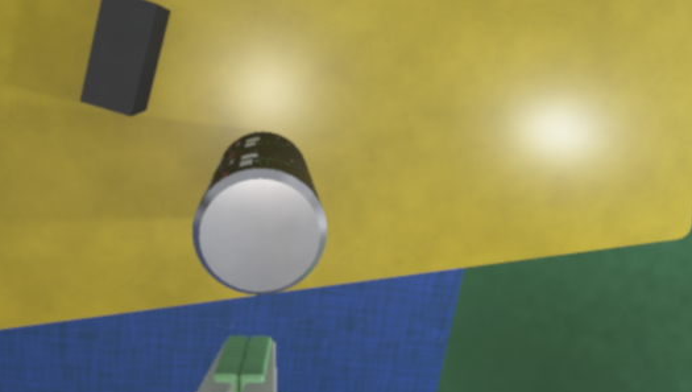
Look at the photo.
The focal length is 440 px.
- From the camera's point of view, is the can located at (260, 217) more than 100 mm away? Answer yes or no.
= yes
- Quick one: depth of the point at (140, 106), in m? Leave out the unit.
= 0.276
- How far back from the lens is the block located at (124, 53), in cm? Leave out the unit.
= 25.1
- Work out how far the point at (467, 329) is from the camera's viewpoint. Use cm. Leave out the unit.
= 118.8
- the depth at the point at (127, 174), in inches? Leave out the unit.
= 12.1
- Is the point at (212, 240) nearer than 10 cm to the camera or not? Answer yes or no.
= no
